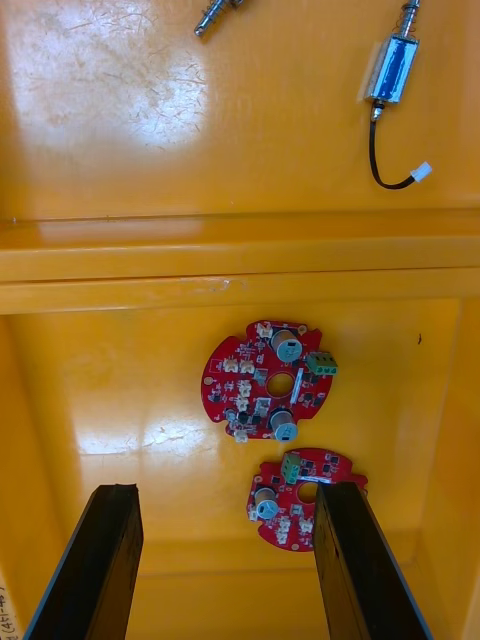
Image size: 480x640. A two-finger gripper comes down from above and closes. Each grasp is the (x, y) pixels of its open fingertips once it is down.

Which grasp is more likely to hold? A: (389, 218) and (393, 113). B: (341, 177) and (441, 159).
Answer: B

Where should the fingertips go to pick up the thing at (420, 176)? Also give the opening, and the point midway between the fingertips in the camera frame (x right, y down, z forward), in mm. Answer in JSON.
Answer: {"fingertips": [[358, 169], [423, 156]], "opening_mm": 35, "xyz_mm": [87, -80, 211]}

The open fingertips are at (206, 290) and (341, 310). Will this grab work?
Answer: No

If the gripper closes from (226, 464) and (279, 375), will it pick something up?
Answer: No

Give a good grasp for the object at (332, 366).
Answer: [[192, 422], [310, 422]]

